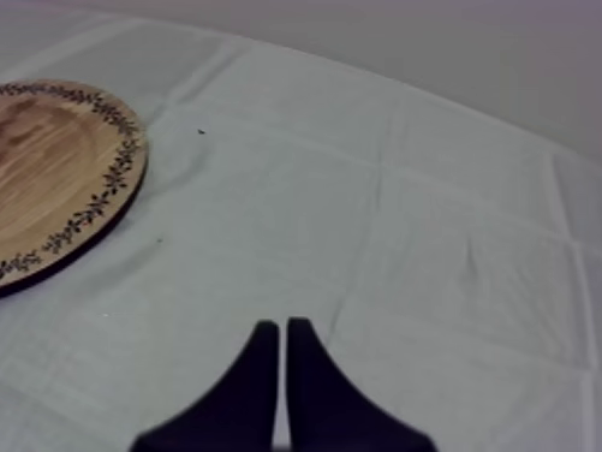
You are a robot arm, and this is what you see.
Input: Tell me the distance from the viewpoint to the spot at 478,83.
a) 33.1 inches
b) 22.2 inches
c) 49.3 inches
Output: b)
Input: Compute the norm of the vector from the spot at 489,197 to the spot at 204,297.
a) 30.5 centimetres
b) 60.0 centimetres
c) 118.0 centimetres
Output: a)
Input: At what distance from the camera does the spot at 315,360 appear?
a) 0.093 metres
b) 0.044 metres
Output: a)
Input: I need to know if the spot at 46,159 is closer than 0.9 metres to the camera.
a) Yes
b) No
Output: a)
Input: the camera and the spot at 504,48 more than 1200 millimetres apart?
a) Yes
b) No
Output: b)
